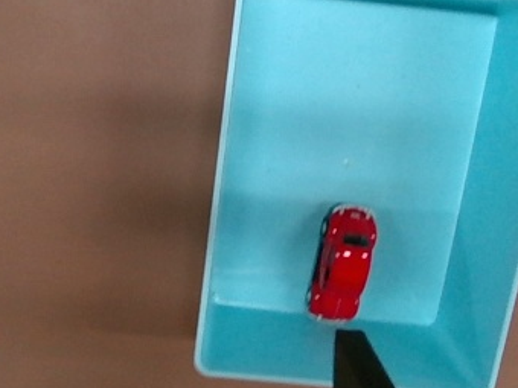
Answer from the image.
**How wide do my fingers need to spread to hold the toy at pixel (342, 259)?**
The toy at pixel (342, 259): about 5 cm.

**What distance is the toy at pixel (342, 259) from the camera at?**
50 cm from the camera.

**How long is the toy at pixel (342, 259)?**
Looks like 10 cm.

